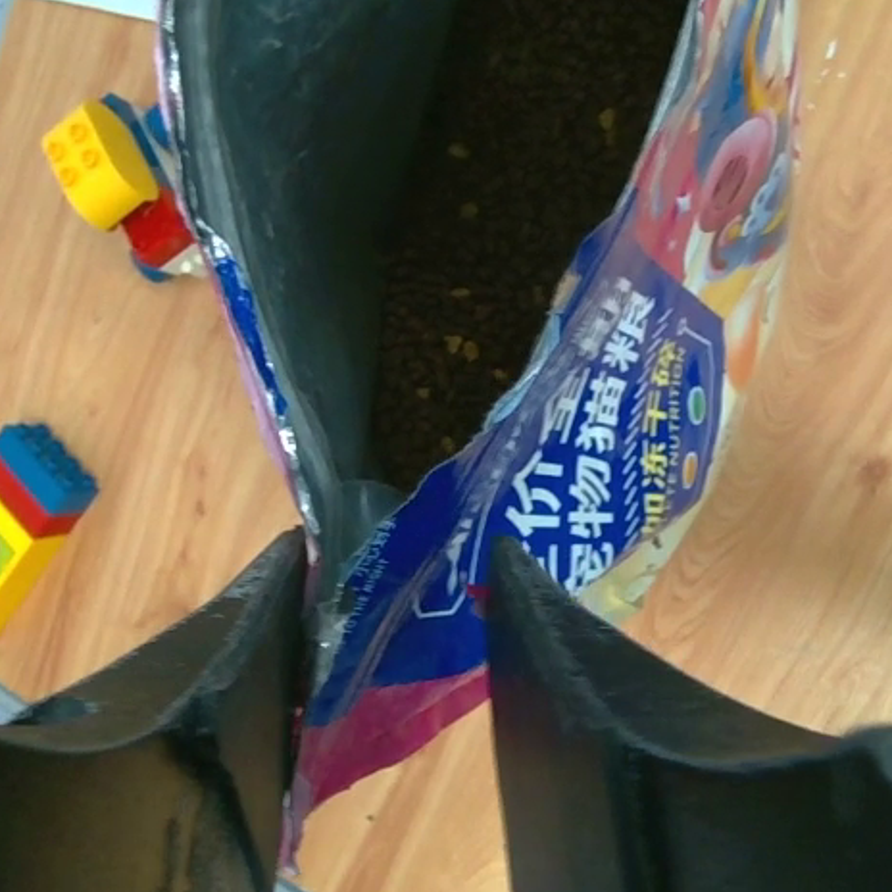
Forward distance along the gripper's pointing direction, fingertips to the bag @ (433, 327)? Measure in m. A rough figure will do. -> 0.18
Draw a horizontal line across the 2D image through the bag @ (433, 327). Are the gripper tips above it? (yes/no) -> No
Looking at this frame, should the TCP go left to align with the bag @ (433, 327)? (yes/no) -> No
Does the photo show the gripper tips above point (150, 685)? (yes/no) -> Yes
